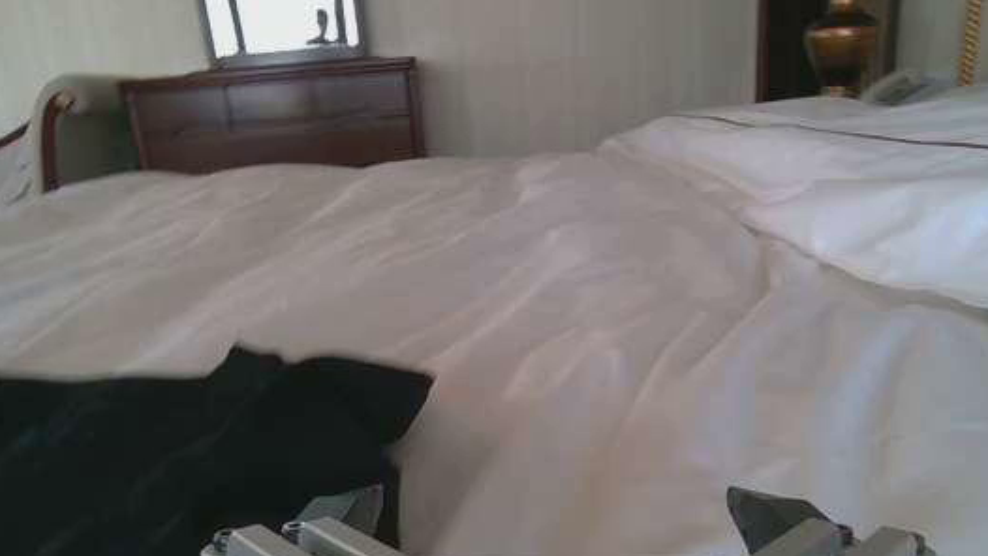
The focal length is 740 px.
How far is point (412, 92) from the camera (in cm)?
292.4
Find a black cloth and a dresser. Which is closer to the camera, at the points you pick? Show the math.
Black cloth: at (81, 494), depth: about 32.4 cm
Dresser: at (335, 111), depth: about 292.0 cm
Compare the depths: 32.4 < 292.0
Closer: black cloth
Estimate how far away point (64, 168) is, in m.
2.721
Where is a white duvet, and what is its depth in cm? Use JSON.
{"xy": [878, 327], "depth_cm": 40.8}
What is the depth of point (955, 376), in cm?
35.9
